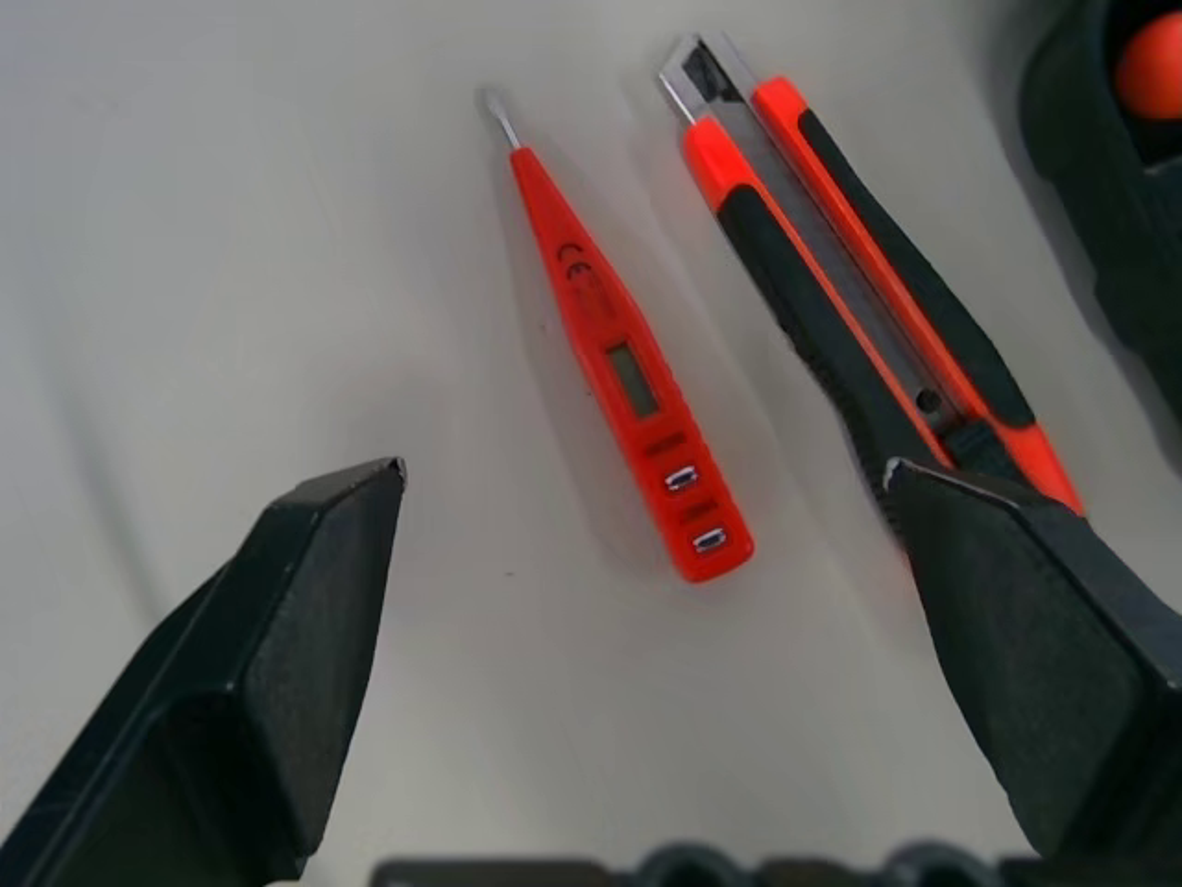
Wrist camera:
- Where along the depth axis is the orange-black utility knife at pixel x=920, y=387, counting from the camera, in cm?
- 15.6 centimeters or so.
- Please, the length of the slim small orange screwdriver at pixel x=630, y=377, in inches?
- 4.8 inches or so.
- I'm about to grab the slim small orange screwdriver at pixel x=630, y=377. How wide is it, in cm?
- That'd be about 1.7 centimeters.
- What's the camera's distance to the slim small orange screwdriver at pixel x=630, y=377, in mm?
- Depth: 158 millimeters.
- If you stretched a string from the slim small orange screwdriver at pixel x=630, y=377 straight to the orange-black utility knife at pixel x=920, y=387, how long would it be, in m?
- approx 0.062 meters
